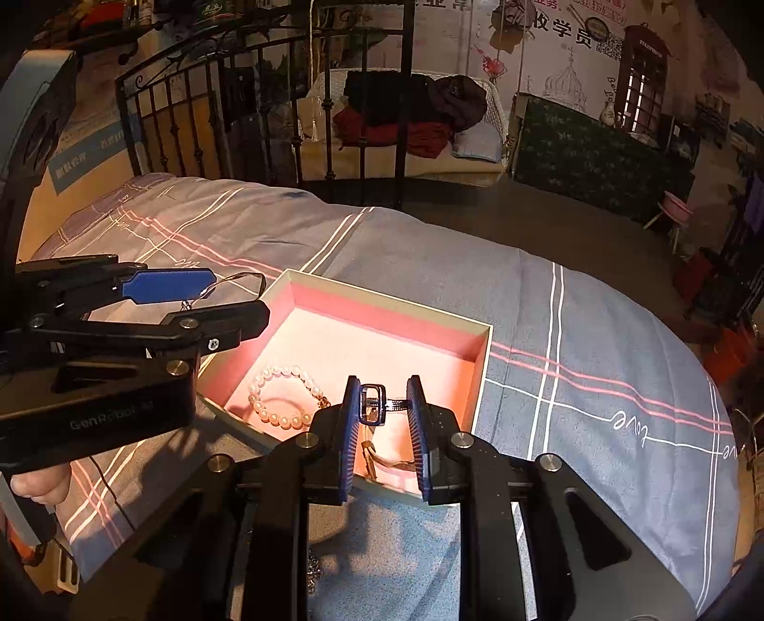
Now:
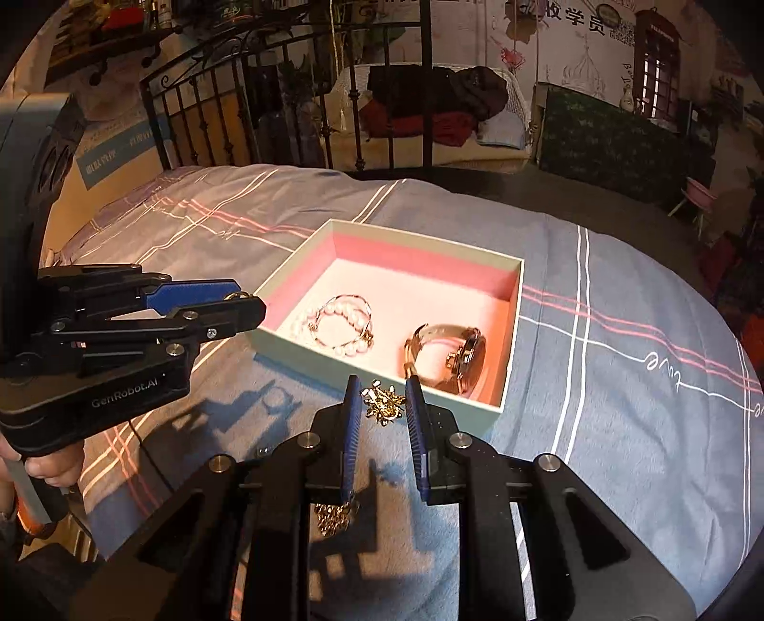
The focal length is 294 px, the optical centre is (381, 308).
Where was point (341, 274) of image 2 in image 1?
[298, 329]
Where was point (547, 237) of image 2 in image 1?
[520, 278]
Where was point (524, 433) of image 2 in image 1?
hidden
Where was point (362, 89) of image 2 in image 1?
[338, 94]
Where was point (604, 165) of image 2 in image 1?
[580, 177]
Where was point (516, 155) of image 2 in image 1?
[492, 168]
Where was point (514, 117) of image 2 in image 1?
[492, 129]
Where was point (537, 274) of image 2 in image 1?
[507, 327]
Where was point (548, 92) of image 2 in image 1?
[528, 104]
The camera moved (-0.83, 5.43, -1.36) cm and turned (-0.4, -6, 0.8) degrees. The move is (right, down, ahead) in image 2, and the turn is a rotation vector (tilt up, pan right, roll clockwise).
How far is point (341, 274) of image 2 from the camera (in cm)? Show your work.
In image 1: (298, 329)
Lens distortion: small
With the camera's turn undone = (298, 329) rotated by (0.4, 6, -0.8) degrees = (331, 327)
Shift in y = 327 - 274 = 53 px
Pixels from centre = 327 - 308 = 19 px
Depth = (focal length * move down - pixels from centre * move ahead) / shift = (294 * 5.43 - 19 * (-1.36)) / 53 = (1596.42 - (-25.84)) / 53 = 1622.26 / 53 = 30.6 cm
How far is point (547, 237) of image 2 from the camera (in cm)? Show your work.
In image 1: (520, 278)
Lens distortion: too large to triangulate
Estimated depth ~ 34.8 cm
